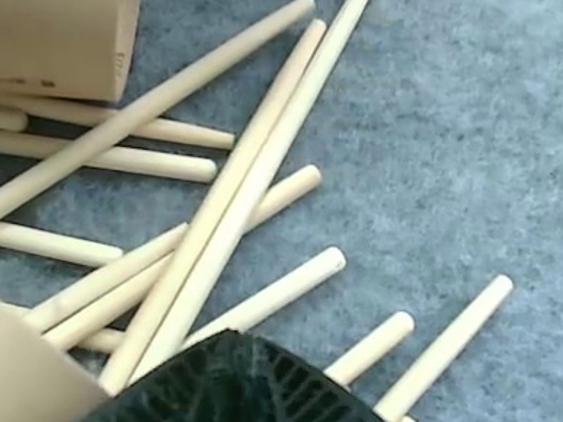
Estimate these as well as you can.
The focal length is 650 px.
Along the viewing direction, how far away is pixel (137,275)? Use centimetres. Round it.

15 cm

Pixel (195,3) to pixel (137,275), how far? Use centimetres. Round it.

8 cm

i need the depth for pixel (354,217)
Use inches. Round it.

6 in

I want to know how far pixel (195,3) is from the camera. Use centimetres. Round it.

17 cm

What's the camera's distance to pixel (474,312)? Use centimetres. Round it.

15 cm

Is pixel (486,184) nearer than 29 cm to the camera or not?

Yes

